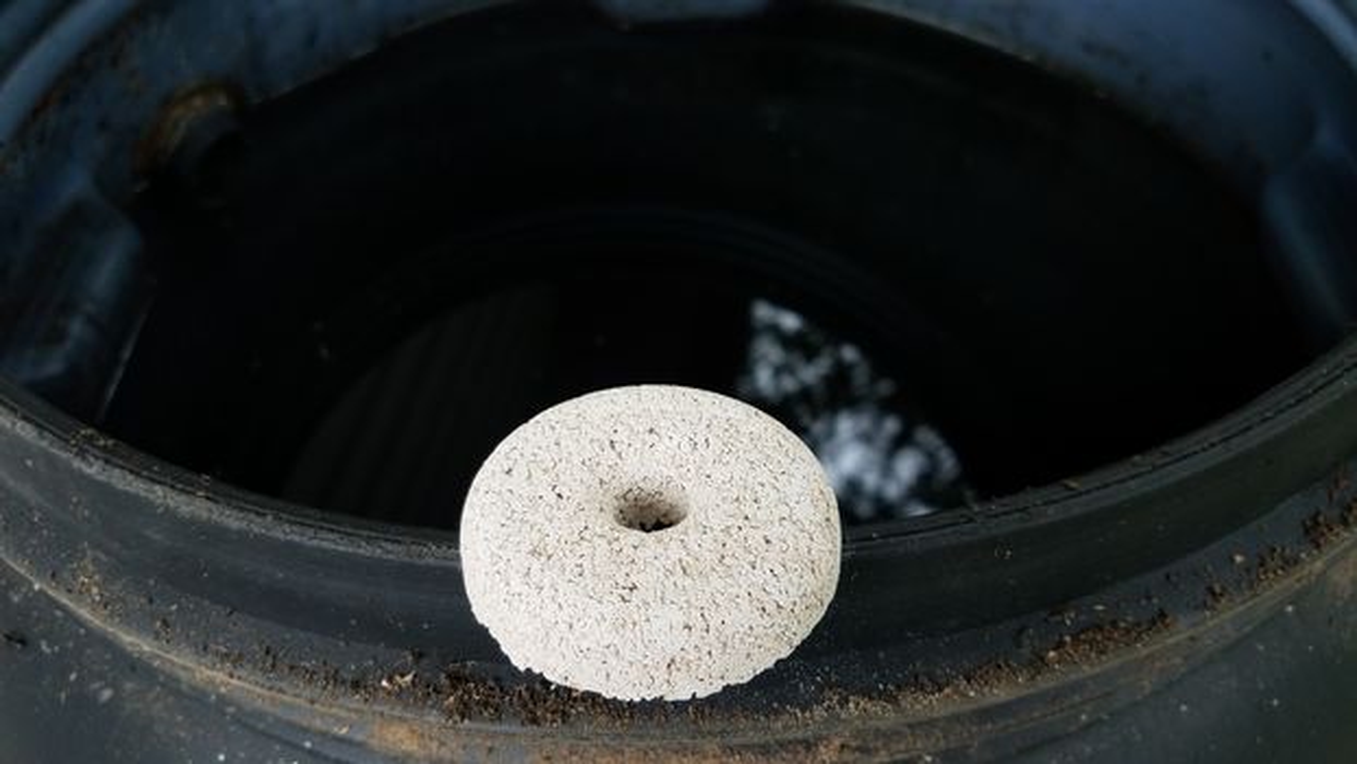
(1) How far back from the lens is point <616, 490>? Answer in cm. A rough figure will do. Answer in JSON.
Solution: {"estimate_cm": 37}
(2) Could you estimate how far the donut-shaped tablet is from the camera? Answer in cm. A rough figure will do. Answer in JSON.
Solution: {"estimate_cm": 36}
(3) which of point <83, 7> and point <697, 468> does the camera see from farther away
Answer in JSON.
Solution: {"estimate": "point <83, 7>"}
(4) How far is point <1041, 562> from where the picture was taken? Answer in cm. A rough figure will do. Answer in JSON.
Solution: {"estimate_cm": 38}
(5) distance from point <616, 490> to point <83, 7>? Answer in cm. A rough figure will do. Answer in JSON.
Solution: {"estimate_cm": 21}
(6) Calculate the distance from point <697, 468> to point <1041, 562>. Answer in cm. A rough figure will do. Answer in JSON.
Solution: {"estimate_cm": 6}
